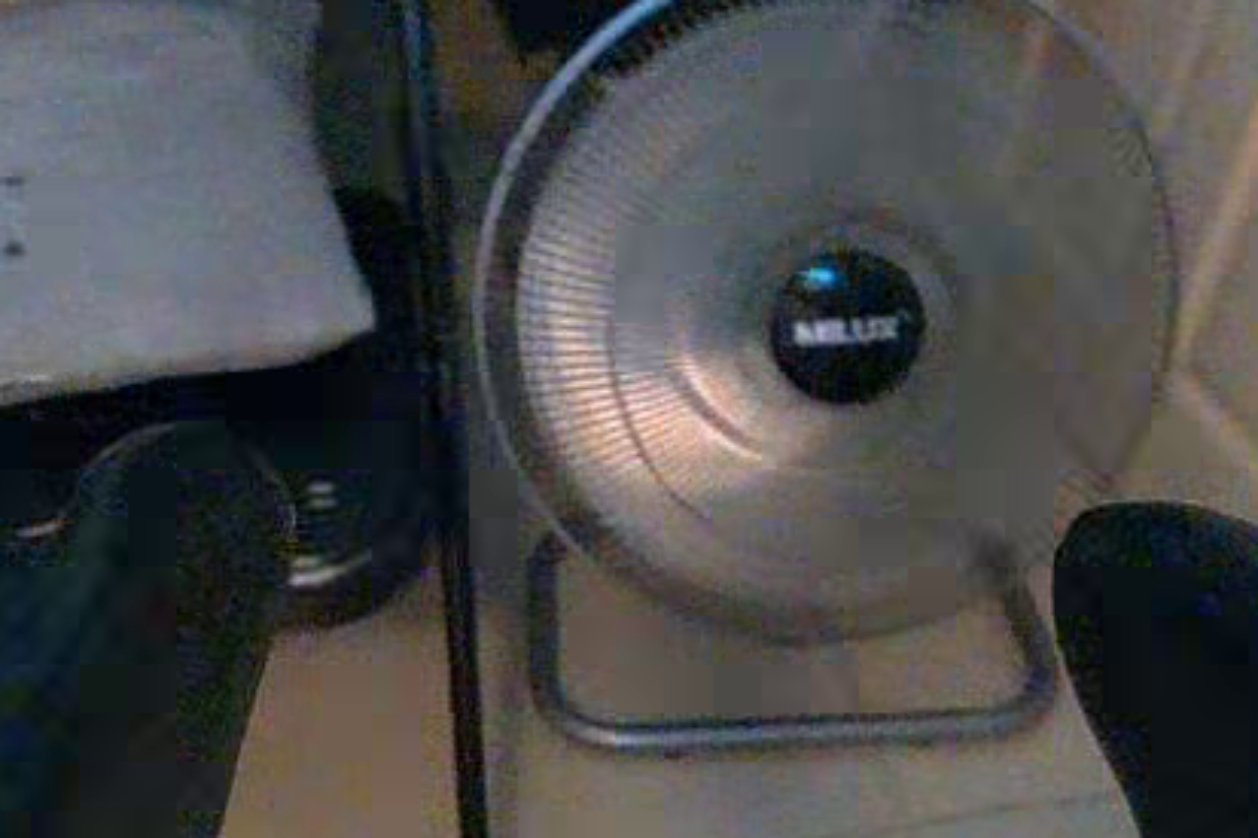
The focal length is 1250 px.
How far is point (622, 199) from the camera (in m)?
0.735
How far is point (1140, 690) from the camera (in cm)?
9.0
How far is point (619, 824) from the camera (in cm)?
84.9
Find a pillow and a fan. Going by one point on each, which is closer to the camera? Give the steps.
Pillow: pixel (80, 196), depth ≈ 63.4 cm
Fan: pixel (823, 281), depth ≈ 72.4 cm
Depths: 63.4 < 72.4
Answer: pillow
